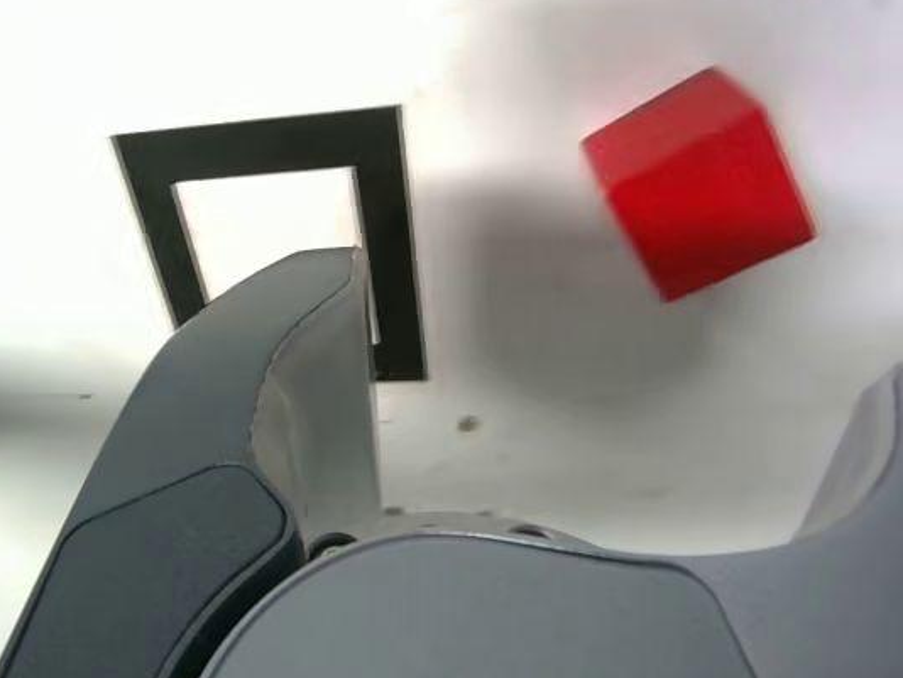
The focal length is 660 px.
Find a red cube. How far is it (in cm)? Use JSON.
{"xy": [699, 185], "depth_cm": 16.0}
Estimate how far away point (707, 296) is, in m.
0.220
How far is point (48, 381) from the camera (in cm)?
28.5
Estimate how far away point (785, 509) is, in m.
0.266
